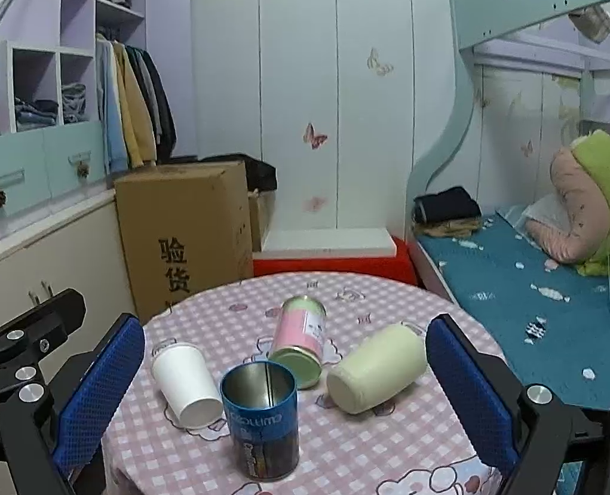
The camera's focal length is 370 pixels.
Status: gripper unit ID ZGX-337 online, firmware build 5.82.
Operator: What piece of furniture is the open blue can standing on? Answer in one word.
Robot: Table
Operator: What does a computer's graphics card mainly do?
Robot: It mainly creates the images that are shown on the screen.
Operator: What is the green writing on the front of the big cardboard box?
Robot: The writing is black, not green.
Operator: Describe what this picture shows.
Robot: A robot gripper faces a round table with a checked cloth holding a few cups and cans, in a bedroom with a bed, hanging clothes and a large cardboard box.
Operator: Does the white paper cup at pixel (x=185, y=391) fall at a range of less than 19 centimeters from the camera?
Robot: No.
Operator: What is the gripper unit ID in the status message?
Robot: The gripper unit ID is ZGX-337.
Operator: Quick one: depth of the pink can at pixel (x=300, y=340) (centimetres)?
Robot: 43.2
